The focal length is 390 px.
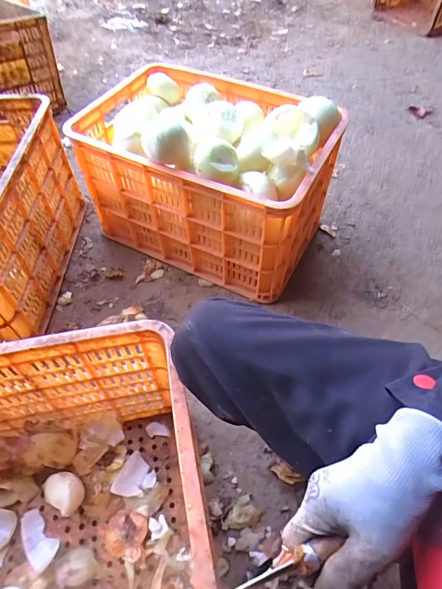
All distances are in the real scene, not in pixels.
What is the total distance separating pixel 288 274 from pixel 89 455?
0.565 m

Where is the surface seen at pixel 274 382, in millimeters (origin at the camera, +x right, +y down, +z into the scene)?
(55, 90, 394)

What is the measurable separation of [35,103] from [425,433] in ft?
3.156

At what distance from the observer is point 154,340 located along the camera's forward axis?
0.526 meters

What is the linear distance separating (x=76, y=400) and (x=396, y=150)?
3.831ft

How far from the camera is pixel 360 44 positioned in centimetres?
148.0

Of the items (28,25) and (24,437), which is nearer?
(24,437)

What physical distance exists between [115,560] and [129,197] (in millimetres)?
670

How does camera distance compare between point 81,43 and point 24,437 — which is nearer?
point 24,437

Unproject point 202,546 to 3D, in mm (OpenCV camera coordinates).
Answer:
(-18, 240, 366)

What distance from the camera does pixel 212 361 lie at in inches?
16.27

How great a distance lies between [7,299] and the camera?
0.712 m

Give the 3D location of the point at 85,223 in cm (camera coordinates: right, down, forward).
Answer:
(-38.0, -19.9, 108.0)

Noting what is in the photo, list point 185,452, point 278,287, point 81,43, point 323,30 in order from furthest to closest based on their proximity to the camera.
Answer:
point 81,43 → point 323,30 → point 278,287 → point 185,452

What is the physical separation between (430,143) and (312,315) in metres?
0.772

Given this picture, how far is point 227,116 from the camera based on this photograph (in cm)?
74.6

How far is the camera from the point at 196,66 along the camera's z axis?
1.642 metres

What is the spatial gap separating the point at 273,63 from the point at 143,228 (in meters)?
1.044

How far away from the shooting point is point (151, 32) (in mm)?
1806

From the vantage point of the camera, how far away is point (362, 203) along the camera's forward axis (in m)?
1.081

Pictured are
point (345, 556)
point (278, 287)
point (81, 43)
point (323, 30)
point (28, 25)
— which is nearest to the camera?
point (345, 556)

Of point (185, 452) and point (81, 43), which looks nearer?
point (185, 452)

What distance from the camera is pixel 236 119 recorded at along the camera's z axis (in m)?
0.748
